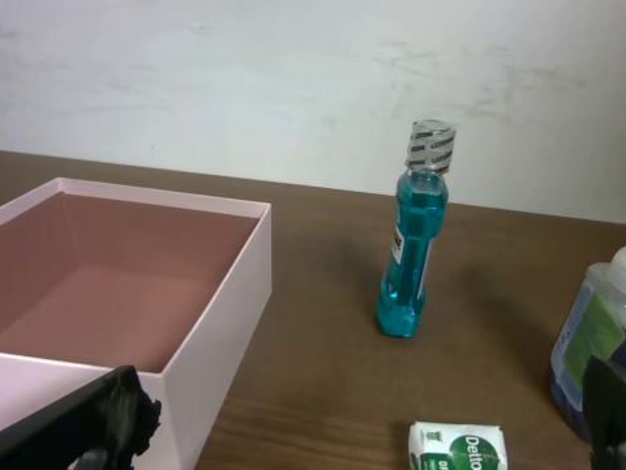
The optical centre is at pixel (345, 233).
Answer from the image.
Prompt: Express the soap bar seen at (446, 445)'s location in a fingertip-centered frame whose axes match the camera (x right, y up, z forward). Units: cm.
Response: (5.8, -8.7, 14.6)

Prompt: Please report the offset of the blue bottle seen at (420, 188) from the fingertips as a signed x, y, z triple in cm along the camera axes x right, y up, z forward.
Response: (5.3, 6.6, 20.5)

